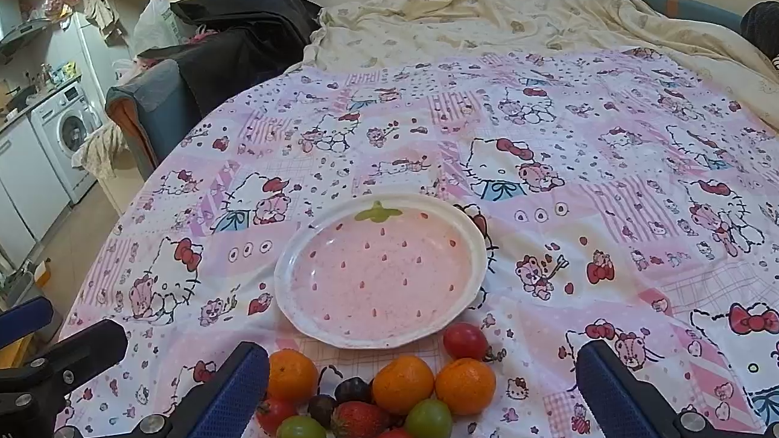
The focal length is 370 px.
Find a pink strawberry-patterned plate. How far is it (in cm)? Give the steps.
Location: (382, 271)
Opposite edges: (275, 274), (485, 268)
Apparent size = √((485 - 275)² + (274 - 268)²) = 210 px
Actual size ≈ 19.6 cm
Depth = focal length · actual size / apparent size = 370 · 19.6 / 210 = 34.5 cm
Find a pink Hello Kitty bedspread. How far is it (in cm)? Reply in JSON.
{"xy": [641, 214], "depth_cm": 33.9}
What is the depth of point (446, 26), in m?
1.140
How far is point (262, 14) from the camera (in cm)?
98.1
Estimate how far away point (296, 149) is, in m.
0.539
